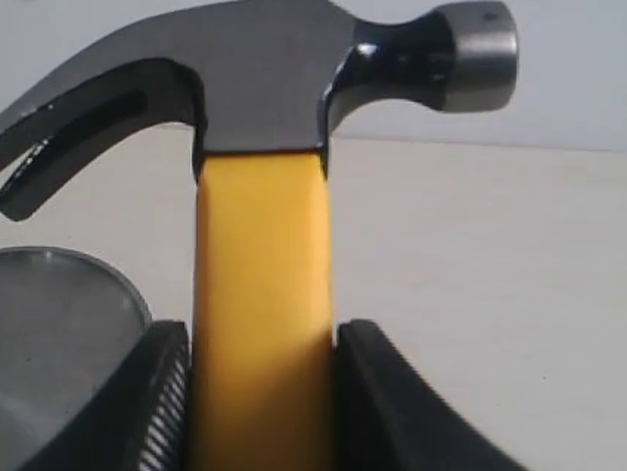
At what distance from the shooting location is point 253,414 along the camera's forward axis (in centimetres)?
9.3

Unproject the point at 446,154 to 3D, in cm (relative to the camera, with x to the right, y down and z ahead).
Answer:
(10.6, -6.5, 59.0)

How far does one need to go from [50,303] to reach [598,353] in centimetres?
34.0

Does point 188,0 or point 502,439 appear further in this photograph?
point 188,0

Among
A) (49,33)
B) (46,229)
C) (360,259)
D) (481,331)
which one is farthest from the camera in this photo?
(49,33)

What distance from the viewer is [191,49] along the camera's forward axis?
0.116m

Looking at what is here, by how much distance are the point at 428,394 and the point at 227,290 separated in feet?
0.096

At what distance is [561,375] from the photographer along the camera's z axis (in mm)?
434

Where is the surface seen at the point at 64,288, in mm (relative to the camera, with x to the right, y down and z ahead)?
(-168, 36, 484)

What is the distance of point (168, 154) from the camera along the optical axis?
1.999ft

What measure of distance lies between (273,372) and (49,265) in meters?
0.436

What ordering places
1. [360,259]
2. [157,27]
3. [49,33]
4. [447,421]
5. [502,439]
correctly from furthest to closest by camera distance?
[49,33] → [360,259] → [502,439] → [157,27] → [447,421]

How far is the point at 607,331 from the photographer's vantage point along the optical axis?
0.457 m

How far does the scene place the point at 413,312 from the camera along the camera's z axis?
471mm

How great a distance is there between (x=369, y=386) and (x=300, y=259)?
0.019 m

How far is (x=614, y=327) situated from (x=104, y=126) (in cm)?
40.1

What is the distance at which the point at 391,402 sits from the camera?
0.090 metres

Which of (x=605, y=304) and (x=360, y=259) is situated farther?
(x=360, y=259)

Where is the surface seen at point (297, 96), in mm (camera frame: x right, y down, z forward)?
(-2, -21, 111)

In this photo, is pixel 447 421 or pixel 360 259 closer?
pixel 447 421

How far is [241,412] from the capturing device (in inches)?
3.68

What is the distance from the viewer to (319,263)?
0.102 m

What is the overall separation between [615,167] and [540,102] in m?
0.074
